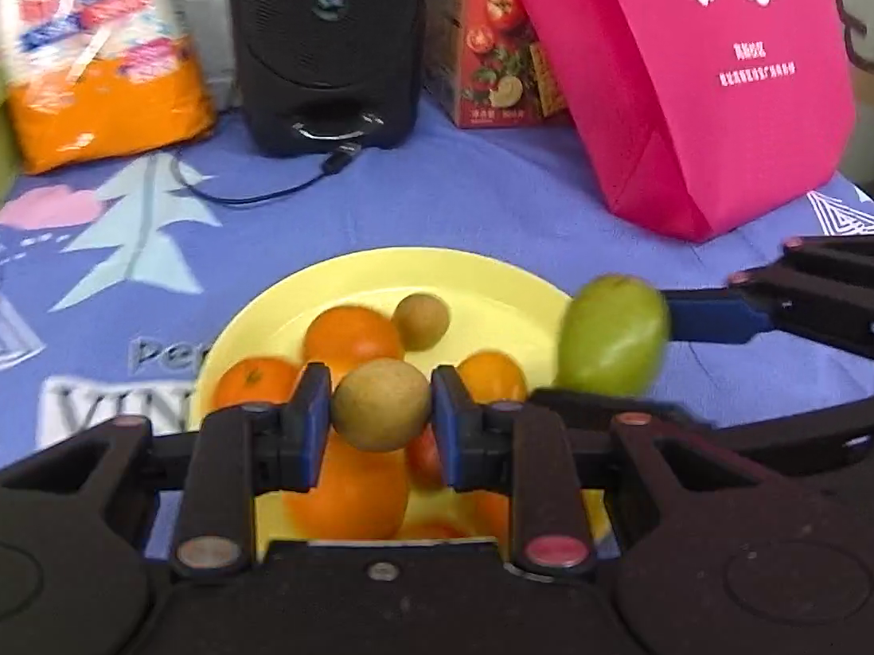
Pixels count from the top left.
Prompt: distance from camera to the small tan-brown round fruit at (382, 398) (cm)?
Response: 14 cm or so.

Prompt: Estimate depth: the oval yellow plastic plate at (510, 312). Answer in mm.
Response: It's about 305 mm away.

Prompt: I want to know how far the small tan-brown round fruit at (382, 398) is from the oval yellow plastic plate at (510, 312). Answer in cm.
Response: Approximately 18 cm.

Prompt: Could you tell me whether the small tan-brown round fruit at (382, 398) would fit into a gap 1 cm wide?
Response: nope

